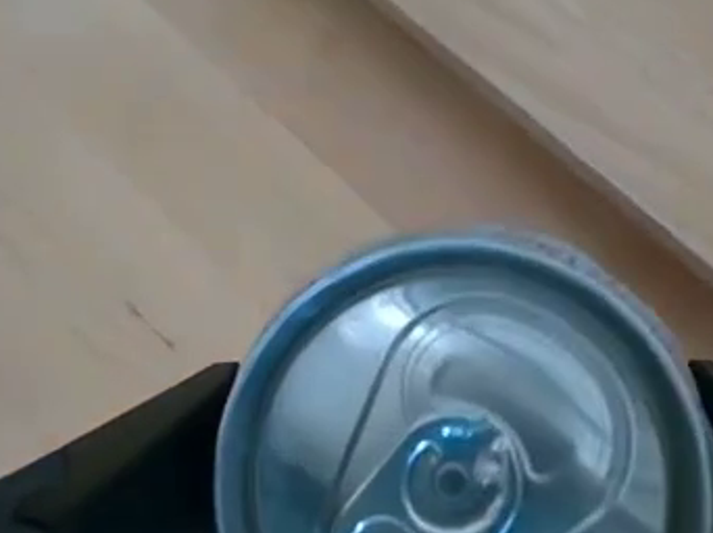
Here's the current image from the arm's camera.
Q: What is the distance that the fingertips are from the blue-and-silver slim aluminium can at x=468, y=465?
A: 29mm
